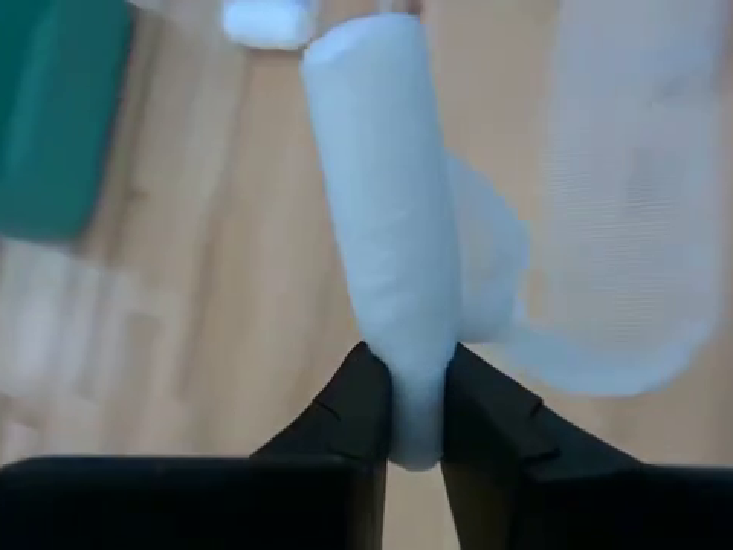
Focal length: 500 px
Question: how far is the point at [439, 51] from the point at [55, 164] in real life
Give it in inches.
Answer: I get 12.2 inches.

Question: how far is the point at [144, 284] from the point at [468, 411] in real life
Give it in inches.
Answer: I get 14.7 inches.

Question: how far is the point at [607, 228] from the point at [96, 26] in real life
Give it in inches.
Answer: I get 16.8 inches.

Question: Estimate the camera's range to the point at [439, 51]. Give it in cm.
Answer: Roughly 31.5 centimetres from the viewpoint.

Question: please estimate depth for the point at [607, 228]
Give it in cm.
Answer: About 25.6 centimetres.

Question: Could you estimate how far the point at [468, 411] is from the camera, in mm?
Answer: Estimated at 76 millimetres.

